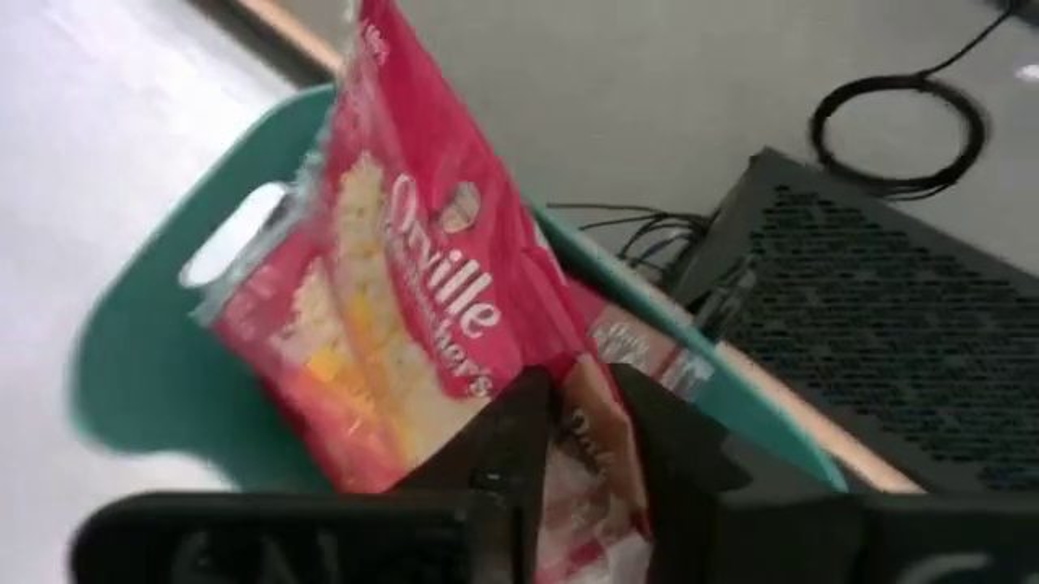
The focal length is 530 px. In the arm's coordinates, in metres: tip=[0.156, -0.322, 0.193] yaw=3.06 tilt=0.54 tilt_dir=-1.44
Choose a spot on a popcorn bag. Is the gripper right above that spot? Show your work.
Popcorn bag: at (580, 425)
Going straight down, the gripper lands at: (572, 385)
Gap right in the image ≈ 0.002 m
Gap up in the image ≈ -0.008 m
Image right, in the arm's axes = (cos(yaw), sin(yaw)) = (cos(3.06), sin(3.06)) = (-0.997, 0.082)
Image up, in the arm's axes = (-sin(yaw), cos(yaw)) = (-0.082, -0.997)
Move = gap right · image right + gap up · image up = 0.002 · (-0.997, 0.082) + (-0.008) · (-0.082, -0.997) = (-0.001, 0.008) m
Target = tip + move = (0.156, -0.322) + (-0.001, 0.008) = (0.155, -0.314) m
Distance to move = √((-0.001)² + 0.008²) = 0.008 m
Lined up (within 0.02 m)? 0.008 < 0.02, so yes
